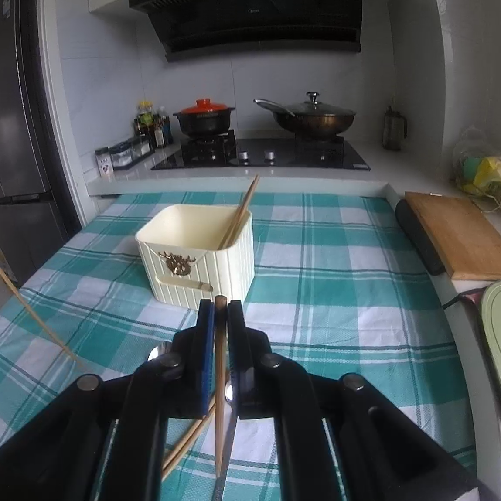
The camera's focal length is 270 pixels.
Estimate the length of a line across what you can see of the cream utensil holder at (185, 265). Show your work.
Physical span ≈ 18.0 cm
Edge pixels: (192, 204), (197, 308)
Apparent span = √((197 - 192)² + (308 - 204)²) = 104 px
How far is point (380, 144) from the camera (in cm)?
102.7
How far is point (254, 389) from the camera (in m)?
0.065
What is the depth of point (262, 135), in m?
1.231
